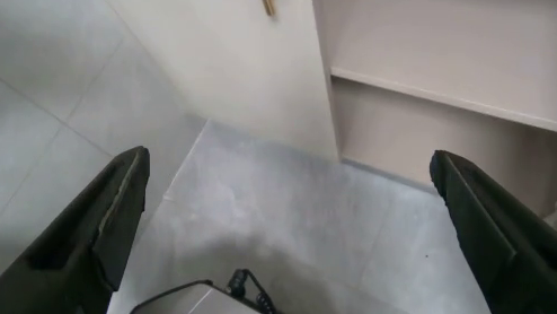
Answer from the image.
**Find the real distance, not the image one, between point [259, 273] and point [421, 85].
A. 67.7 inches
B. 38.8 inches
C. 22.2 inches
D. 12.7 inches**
C

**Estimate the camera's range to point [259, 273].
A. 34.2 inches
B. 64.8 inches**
A

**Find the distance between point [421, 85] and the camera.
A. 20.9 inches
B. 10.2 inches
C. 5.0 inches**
A

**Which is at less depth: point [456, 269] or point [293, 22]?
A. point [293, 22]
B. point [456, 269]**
A

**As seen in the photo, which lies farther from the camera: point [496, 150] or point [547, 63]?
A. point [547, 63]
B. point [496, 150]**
B

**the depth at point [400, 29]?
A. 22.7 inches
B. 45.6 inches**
A

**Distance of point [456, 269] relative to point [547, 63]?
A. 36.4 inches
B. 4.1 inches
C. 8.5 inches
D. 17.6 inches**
D

